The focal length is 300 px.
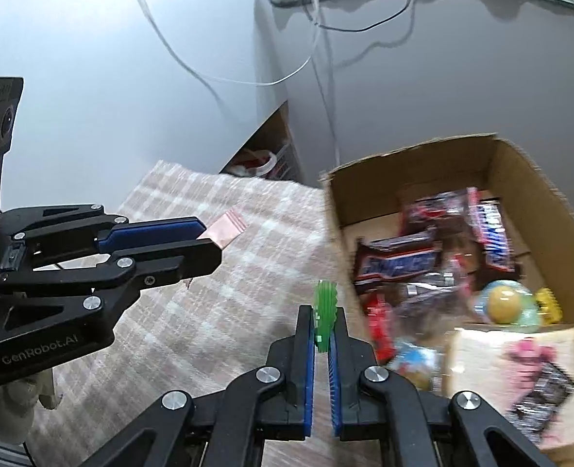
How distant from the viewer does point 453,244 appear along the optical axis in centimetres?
20.3

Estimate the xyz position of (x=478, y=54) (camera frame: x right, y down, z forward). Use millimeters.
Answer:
(336, -332, 387)

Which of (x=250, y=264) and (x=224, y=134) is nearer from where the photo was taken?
(x=250, y=264)

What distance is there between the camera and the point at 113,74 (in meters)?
0.335

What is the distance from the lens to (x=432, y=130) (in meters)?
0.571

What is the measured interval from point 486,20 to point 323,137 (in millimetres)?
508

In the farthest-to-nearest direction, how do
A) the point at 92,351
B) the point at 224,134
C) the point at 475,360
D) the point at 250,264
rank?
the point at 224,134
the point at 250,264
the point at 475,360
the point at 92,351

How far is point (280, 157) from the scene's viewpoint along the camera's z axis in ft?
2.640

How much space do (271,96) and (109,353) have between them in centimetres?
62.6

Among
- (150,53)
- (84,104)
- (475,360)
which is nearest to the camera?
(475,360)

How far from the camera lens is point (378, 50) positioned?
1.631 ft

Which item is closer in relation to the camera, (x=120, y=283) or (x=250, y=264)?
(x=120, y=283)

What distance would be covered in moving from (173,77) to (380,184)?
39.9 centimetres

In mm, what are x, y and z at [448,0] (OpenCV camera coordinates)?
(264, -409, 339)

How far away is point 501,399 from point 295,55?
0.707 metres

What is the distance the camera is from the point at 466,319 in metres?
0.175

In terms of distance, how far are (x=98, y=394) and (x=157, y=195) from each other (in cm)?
26.1

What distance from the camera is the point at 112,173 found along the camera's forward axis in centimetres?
38.9

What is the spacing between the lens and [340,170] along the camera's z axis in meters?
0.220

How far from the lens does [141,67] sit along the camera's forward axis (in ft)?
1.214

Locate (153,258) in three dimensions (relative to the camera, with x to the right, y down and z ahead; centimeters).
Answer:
(-6.0, 1.1, 12.4)

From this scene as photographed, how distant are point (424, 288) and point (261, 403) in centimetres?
14.5

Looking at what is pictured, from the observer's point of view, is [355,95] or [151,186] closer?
[151,186]
